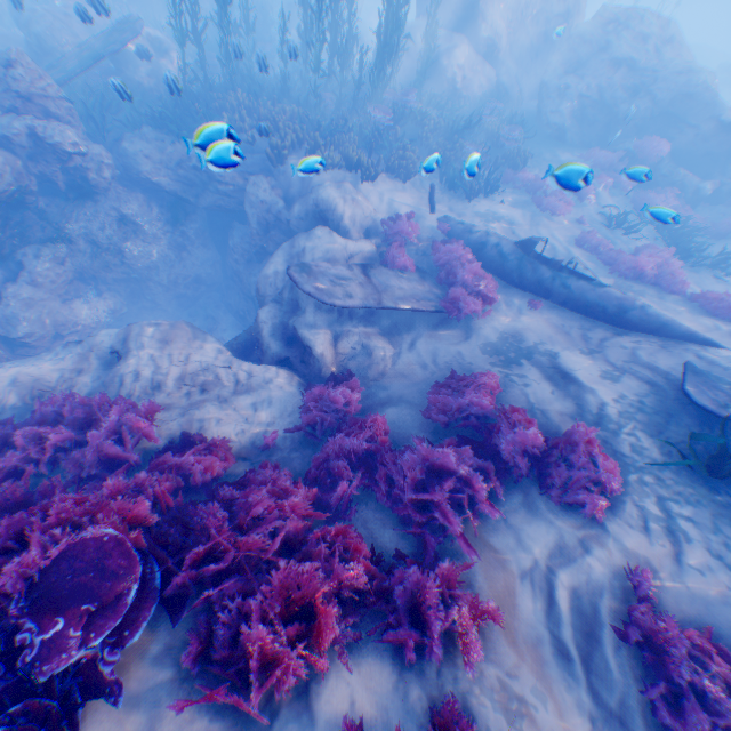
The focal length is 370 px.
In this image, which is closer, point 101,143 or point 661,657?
point 661,657

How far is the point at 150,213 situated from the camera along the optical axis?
1296 centimetres

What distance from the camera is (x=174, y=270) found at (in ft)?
45.5

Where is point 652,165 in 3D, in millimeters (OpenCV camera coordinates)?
(12293, -8578, 15641)

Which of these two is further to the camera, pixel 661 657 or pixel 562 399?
pixel 562 399

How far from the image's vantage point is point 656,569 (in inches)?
177

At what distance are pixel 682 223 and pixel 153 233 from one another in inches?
780

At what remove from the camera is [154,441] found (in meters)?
5.63

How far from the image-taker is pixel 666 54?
1752 cm

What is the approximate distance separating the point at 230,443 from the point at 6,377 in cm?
483

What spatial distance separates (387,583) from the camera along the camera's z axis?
165 inches

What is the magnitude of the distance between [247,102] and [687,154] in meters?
18.9

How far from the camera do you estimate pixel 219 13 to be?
46.3 ft

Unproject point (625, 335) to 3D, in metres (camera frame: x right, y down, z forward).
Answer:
(5.92, -0.69, 8.32)

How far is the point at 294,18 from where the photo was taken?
2652cm

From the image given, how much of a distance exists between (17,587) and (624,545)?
21.1 ft

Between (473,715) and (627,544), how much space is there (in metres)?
2.81

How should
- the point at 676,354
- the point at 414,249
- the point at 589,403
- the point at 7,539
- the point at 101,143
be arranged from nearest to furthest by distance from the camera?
1. the point at 7,539
2. the point at 589,403
3. the point at 676,354
4. the point at 414,249
5. the point at 101,143

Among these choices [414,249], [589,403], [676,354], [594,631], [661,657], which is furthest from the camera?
[414,249]

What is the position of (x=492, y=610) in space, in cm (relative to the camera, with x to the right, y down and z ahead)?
(139, 267, 398)

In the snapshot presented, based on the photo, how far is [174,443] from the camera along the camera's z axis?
19.6ft

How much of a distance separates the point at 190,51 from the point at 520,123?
17769 mm

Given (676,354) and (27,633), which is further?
(676,354)
